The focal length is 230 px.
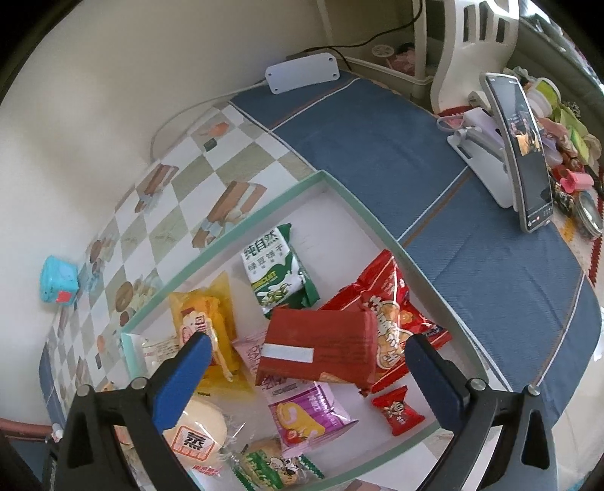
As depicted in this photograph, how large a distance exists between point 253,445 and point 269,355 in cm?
10.9

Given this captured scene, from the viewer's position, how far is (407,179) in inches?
8.32

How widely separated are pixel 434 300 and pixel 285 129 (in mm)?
269

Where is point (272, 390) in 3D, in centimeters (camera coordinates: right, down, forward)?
(-2.3, 8.6, 14.3)

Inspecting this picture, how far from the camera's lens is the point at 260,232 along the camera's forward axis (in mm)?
221

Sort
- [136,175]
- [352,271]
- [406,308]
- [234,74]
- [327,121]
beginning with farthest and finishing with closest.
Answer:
[136,175] > [234,74] > [327,121] > [352,271] > [406,308]

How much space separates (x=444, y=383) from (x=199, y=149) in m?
0.390

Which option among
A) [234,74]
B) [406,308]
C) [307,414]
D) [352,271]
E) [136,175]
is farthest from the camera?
[136,175]

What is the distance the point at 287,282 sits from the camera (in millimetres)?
168

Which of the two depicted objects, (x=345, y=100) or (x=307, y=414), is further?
(x=345, y=100)

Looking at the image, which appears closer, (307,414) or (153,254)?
(307,414)

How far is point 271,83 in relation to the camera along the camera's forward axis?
0.292m

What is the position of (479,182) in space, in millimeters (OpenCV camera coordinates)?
(192, -92, 192)

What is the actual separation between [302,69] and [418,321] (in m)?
0.387

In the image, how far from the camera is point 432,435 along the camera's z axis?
137mm

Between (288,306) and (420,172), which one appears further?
(420,172)

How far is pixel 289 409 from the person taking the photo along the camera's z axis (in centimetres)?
13.6

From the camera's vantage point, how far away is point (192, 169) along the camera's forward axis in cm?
29.1

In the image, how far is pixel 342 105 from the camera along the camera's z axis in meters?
0.266

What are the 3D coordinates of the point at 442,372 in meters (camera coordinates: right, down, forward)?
(0.051, 0.039, 0.069)

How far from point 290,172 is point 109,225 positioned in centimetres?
36.1

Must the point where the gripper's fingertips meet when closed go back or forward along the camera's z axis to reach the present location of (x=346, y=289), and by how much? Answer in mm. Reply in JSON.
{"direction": "forward", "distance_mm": 25}

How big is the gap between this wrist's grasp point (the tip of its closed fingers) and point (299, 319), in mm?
8

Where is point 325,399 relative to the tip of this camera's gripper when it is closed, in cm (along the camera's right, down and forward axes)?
(1.2, 5.4, 1.1)

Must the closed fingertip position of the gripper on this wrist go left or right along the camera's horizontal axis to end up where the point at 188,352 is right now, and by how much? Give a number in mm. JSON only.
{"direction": "left", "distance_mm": 50}

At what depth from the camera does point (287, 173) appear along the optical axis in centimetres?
24.3

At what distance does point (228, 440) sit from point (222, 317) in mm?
126
